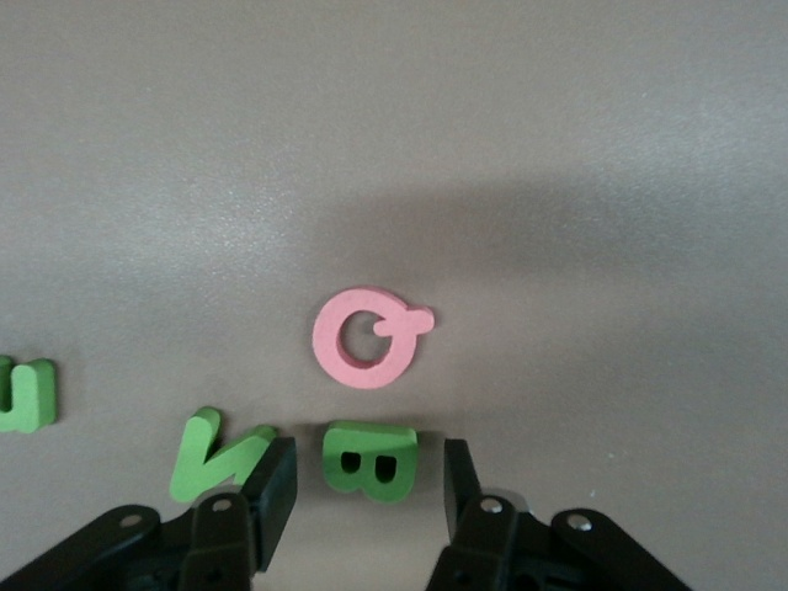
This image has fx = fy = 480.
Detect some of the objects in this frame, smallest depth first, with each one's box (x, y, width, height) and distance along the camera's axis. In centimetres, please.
pink letter Q: [313, 287, 122, 102]; 15.0 cm
green letter B: [323, 421, 94, 83]; 16.0 cm
green letter N: [170, 408, 106, 94]; 16.1 cm

